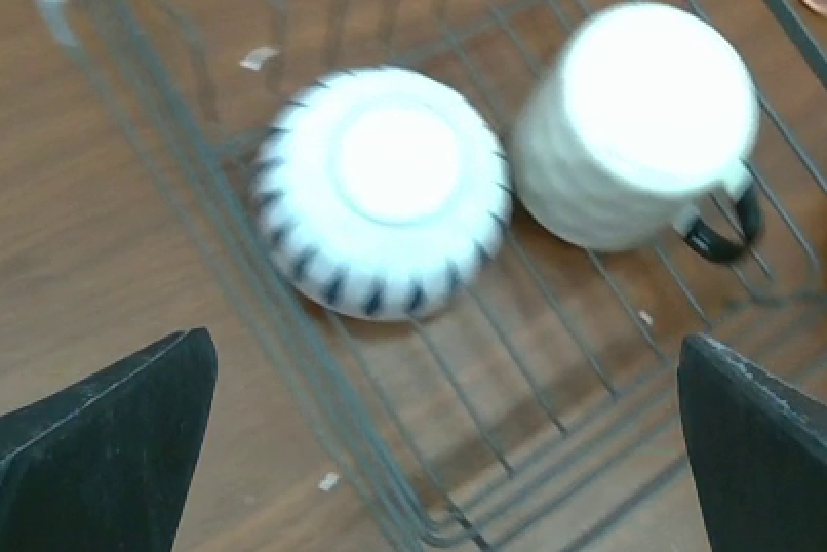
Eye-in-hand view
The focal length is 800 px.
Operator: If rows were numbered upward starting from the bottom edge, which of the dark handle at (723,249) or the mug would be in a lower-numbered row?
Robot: the dark handle
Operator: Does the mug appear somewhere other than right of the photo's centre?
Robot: no
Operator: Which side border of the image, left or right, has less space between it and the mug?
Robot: right
